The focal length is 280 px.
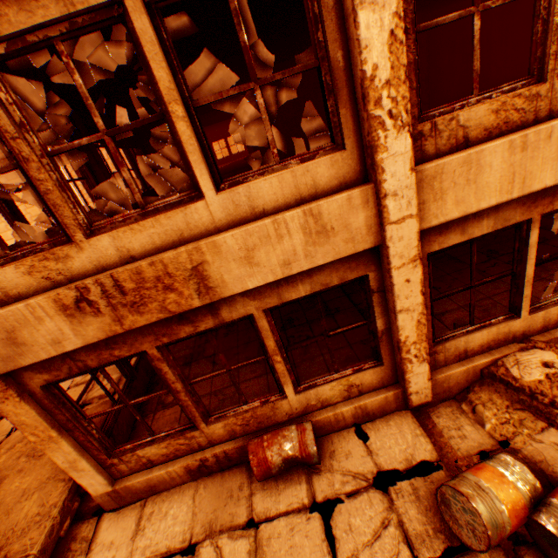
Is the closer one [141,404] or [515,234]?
[515,234]

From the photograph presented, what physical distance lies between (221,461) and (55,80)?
6.80 meters

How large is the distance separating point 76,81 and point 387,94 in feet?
8.75

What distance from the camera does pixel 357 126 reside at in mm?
2730

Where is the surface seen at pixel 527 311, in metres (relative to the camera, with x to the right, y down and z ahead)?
(3.64, 0.48, 4.09)

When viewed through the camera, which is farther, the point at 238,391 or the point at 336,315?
the point at 336,315

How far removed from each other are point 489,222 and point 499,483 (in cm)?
280

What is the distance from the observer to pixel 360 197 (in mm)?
2900

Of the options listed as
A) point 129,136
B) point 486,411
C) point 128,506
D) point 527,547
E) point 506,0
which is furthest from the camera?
point 129,136

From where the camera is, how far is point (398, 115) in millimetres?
2559

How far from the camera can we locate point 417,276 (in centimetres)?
332

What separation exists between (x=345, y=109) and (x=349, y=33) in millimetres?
552

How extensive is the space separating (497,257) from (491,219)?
3.78 m

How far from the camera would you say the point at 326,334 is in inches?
151

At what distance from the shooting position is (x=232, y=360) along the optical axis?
5914 millimetres

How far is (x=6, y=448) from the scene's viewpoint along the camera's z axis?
5387 millimetres

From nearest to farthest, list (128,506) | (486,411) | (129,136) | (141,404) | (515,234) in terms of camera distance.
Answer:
1. (515,234)
2. (486,411)
3. (128,506)
4. (141,404)
5. (129,136)

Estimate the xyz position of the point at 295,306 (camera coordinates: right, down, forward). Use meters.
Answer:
(0.41, 0.69, 7.02)

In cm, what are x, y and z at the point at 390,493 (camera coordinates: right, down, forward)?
(137, 265, 344)

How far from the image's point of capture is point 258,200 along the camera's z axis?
2.88 meters

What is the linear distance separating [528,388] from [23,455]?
8.45 metres

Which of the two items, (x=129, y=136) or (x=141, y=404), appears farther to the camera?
(x=129, y=136)

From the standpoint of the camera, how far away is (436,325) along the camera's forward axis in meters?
5.08
